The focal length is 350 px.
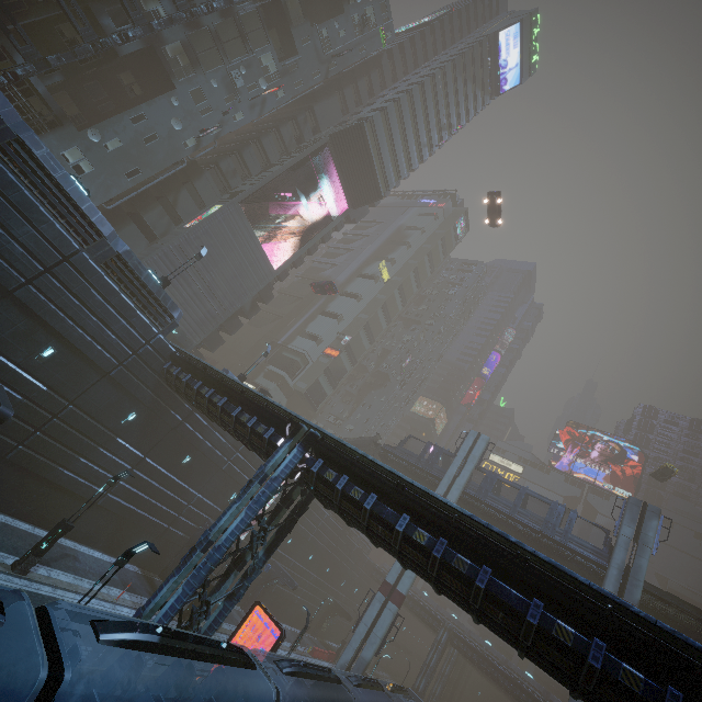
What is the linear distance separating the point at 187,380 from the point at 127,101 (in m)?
28.3

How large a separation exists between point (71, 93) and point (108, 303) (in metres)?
22.2

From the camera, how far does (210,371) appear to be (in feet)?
70.5

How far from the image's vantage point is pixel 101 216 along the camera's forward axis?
19109 millimetres

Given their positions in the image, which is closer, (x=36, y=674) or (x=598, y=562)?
(x=36, y=674)

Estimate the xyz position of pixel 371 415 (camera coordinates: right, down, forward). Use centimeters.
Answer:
(415, 1312, 7175)

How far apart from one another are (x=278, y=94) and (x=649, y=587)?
55.0 m

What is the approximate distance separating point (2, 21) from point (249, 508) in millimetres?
31738

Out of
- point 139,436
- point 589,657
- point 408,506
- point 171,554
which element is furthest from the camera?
point 171,554

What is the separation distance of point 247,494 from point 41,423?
13.4 m

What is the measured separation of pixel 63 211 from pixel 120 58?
2001cm

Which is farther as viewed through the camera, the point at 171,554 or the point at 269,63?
the point at 269,63

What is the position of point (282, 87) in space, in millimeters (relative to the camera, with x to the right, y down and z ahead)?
(-7233, -27831, 37031)

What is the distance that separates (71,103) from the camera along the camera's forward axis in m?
28.8

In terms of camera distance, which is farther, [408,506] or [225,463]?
[225,463]

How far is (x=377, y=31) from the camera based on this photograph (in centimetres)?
4453

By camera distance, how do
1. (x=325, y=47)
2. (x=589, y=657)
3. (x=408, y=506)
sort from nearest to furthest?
(x=589, y=657) → (x=408, y=506) → (x=325, y=47)

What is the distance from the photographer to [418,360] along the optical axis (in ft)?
261

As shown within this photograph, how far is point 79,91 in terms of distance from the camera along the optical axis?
28859 millimetres

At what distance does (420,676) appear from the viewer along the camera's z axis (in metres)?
45.6

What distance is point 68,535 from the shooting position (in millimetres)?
21375

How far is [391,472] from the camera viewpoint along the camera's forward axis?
12.4 m

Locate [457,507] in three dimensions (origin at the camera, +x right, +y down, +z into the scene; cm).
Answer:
(322, 471, 1058)
